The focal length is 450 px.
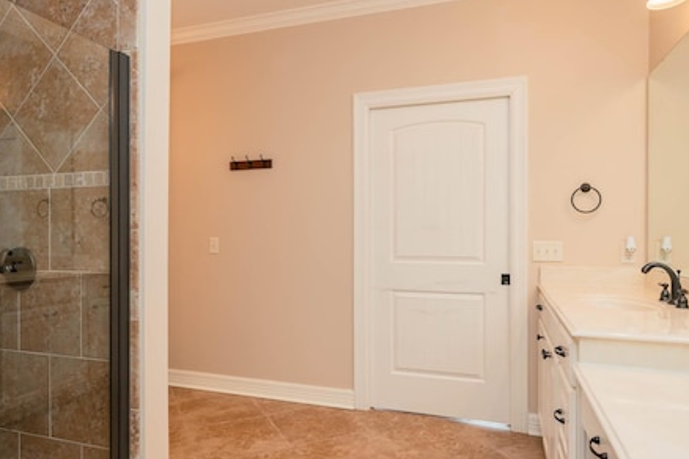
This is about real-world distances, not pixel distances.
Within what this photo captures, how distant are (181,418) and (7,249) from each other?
1638 millimetres

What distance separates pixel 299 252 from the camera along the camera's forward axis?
3.17m

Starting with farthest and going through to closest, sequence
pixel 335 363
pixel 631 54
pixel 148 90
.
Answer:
pixel 335 363 → pixel 631 54 → pixel 148 90

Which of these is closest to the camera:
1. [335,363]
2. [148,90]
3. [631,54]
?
[148,90]

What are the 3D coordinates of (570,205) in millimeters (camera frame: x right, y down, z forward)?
(1307, -144, 2622)

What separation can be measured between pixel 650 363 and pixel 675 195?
1.24 metres

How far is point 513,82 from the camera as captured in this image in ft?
8.85

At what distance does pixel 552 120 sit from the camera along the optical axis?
2.64 meters

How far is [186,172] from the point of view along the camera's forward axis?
344 centimetres

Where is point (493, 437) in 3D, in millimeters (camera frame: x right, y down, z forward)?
(853, 1193, 2630)

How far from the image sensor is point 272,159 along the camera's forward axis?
3206mm

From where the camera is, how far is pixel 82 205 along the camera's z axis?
1.72 meters

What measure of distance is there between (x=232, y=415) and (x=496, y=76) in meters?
2.70

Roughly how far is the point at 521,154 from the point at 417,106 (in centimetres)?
72

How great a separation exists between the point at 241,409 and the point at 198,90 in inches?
91.0

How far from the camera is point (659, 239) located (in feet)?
7.89

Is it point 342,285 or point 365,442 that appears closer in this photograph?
point 365,442

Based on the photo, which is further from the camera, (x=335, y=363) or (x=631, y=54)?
(x=335, y=363)

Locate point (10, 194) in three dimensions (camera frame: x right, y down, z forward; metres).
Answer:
(-1.29, -0.14, 1.75)

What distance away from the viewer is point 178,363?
11.5ft

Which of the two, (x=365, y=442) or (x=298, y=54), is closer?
(x=365, y=442)

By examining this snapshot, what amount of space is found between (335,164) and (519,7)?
1.47 meters

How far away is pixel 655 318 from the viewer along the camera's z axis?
169 centimetres
